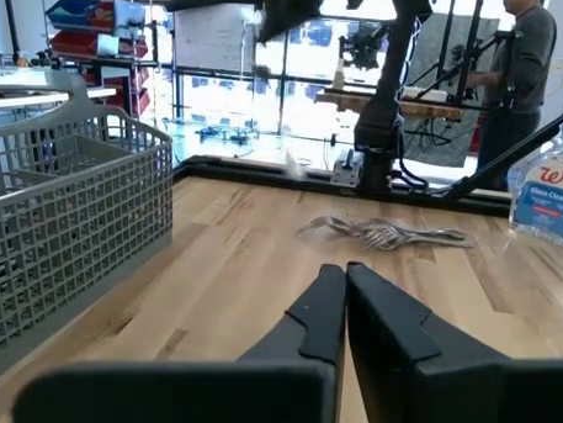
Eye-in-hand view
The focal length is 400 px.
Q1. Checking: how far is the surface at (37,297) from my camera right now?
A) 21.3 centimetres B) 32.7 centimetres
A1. B

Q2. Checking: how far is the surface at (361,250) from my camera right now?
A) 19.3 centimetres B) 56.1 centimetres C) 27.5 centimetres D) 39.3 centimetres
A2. B

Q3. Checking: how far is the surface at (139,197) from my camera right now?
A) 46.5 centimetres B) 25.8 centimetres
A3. A

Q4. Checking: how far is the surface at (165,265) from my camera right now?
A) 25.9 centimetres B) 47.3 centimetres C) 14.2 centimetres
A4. B

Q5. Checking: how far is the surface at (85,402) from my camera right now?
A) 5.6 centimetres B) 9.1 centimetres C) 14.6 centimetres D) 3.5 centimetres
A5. D

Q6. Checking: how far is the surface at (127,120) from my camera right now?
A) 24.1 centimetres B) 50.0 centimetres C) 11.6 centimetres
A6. B

